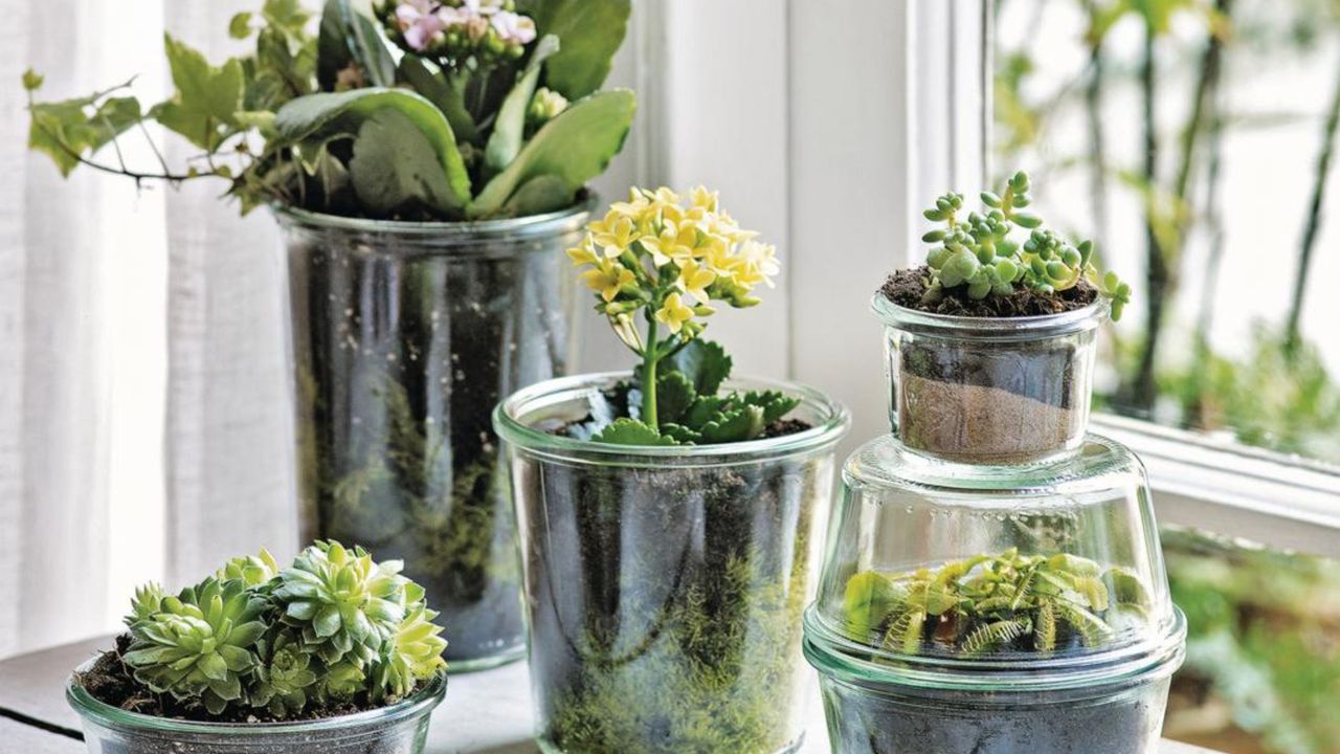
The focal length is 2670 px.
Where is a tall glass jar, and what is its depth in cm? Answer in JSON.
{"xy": [425, 395], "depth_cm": 94.5}
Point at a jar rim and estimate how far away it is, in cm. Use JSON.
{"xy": [989, 668], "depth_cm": 75.3}
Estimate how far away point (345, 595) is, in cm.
77.6
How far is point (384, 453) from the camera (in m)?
0.95
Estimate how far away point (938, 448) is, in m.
0.78
